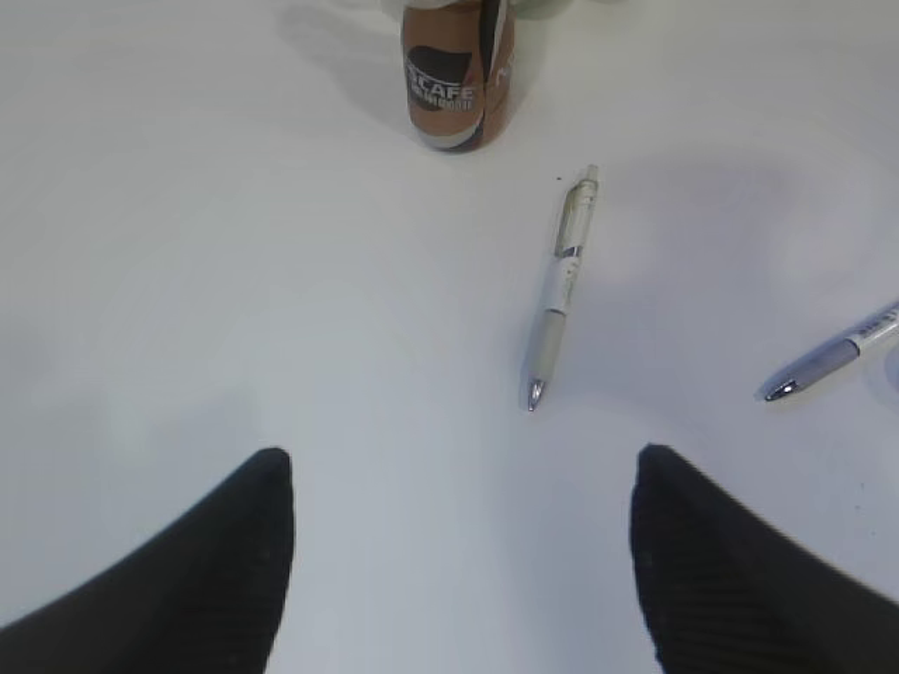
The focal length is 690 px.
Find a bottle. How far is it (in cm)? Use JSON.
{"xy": [457, 42], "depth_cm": 32.2}
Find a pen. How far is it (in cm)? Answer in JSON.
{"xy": [582, 195], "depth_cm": 38.7}
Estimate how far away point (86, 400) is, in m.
0.358
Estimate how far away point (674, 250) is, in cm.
38.5
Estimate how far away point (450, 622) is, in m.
0.322
